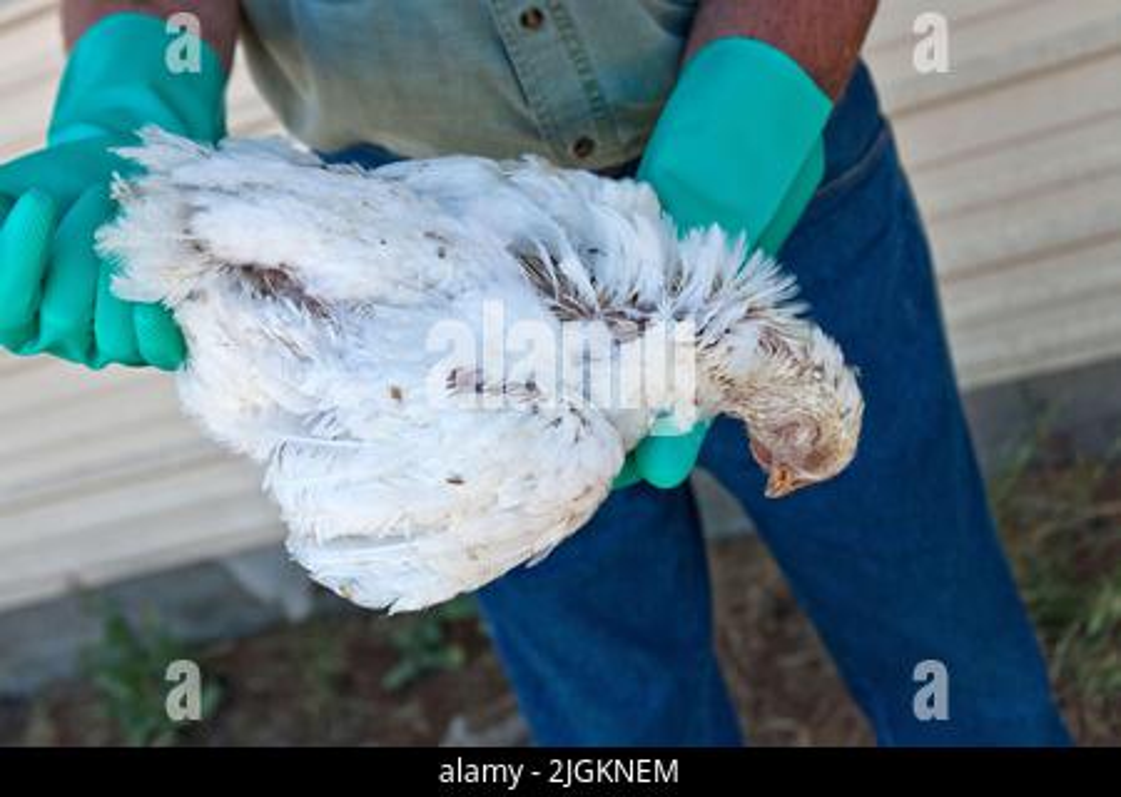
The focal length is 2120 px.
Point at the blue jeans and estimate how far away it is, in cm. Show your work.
Pixel: (825, 539)
Opposite edges: (656, 743), (930, 260)
Apparent span = √((930 − 656)² + (743 − 260)²) = 555 px
Actual span ≈ 35.7 cm
Depth = focal length × actual span / apparent span = 2120 × 35.7 / 555 = 136.4 cm
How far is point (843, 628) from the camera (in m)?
1.41
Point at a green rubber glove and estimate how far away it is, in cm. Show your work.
Pixel: (731, 183)
Opposite edges: (656, 486), (761, 43)
Apparent span = √((761 − 656)² + (486 − 43)²) = 455 px
Actual span ≈ 24.4 cm
Depth = focal length × actual span / apparent span = 2120 × 24.4 / 455 = 113.7 cm
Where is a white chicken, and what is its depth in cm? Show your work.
Pixel: (429, 362)
Opposite edges: (115, 287), (855, 414)
Apparent span = √((855 − 115)² + (414 − 287)²) = 751 px
Actual span ≈ 36.3 cm
Depth = focal length × actual span / apparent span = 2120 × 36.3 / 751 = 102.5 cm
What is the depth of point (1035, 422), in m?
1.89
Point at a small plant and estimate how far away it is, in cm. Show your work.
Pixel: (138, 678)
Opposite edges: (110, 608), (165, 743)
Apparent span = √((165 − 110)² + (743 − 608)²) = 146 px
Actual span ≈ 14.0 cm
Depth = focal length × actual span / apparent span = 2120 × 14.0 / 146 = 203.3 cm
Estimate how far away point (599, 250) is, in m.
1.05
